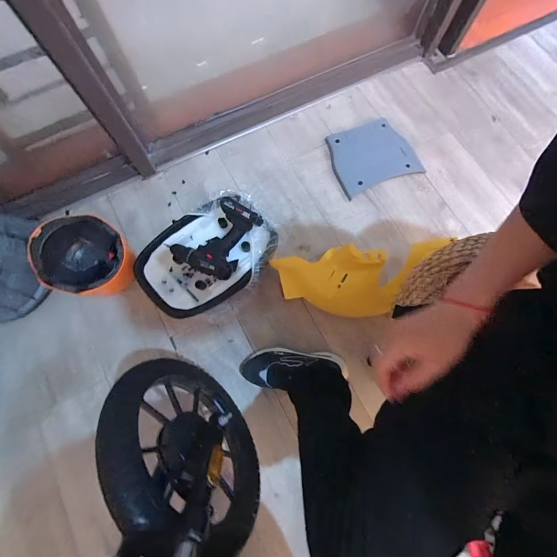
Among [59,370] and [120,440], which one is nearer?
[120,440]

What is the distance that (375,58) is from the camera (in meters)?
1.078

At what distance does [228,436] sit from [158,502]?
25.1 cm

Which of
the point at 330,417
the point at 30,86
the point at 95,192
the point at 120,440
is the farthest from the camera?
the point at 30,86

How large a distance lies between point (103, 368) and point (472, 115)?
153.6 cm

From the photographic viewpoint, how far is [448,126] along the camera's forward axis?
3.440ft

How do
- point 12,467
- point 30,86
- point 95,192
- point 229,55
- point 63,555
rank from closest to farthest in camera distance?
1. point 63,555
2. point 12,467
3. point 95,192
4. point 30,86
5. point 229,55

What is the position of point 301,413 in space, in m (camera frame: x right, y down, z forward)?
(0.051, 0.298, 0.610)

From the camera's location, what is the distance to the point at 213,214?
31.43 inches

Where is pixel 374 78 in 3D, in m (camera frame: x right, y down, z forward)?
(0.376, -0.783, 1.091)

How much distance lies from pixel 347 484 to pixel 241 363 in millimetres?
415

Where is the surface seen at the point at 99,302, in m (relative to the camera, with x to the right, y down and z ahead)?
(-0.538, 0.073, 0.840)

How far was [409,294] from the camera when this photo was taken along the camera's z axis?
0.577 meters

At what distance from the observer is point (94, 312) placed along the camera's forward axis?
83.1cm

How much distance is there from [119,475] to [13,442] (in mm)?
571

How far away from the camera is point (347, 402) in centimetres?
60.7

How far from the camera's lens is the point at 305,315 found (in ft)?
2.708

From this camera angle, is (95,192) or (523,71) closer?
(95,192)

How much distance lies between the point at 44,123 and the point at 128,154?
0.538m

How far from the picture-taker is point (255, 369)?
2.415 feet

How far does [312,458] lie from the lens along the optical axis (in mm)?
513

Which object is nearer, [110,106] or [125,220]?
[110,106]

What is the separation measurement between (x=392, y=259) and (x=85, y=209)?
999mm
